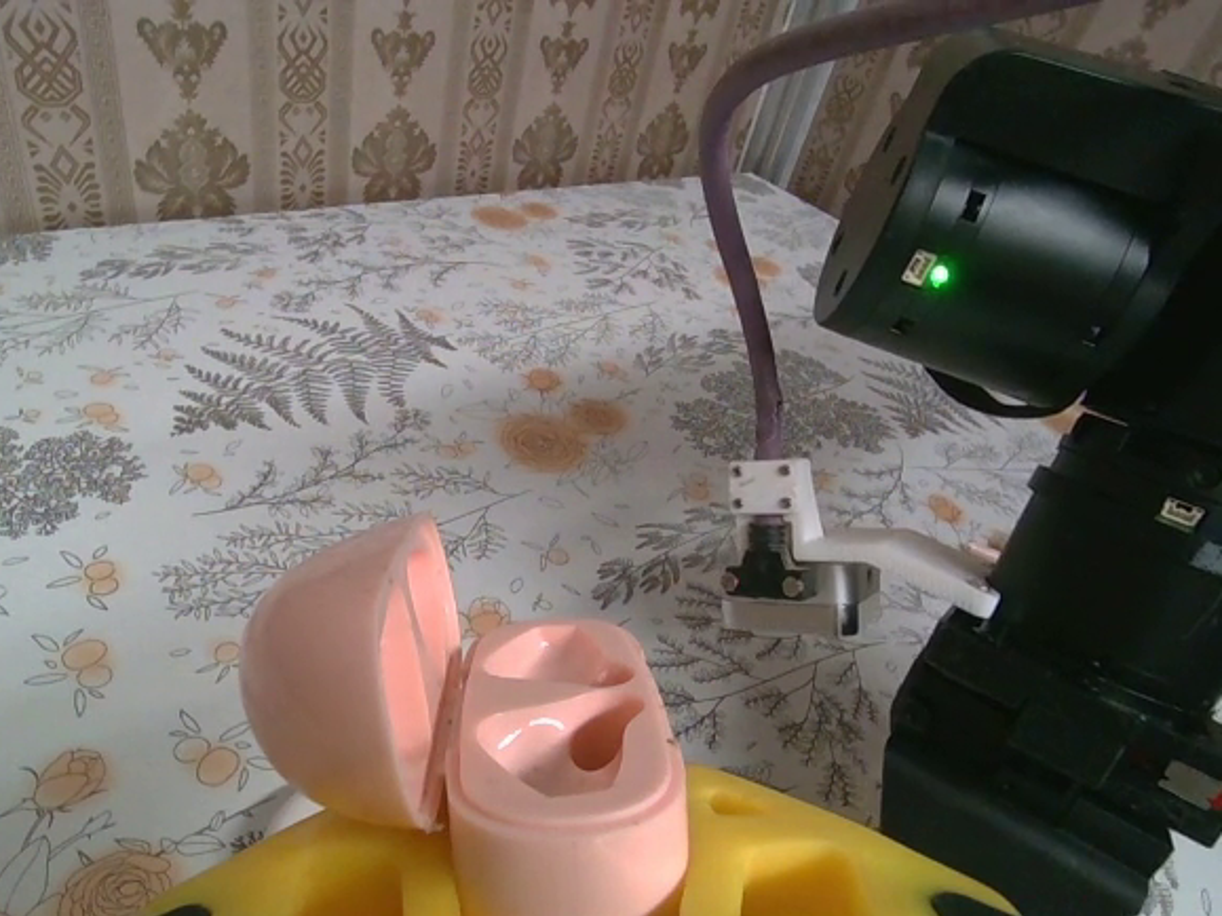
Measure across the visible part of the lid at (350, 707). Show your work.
True size ≈ 2.6 cm
Edges: (350, 539), (350, 815)
Size in pixels = 815 - 539 = 276 px
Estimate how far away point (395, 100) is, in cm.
55.3
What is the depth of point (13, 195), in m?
0.44
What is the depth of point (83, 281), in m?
0.42
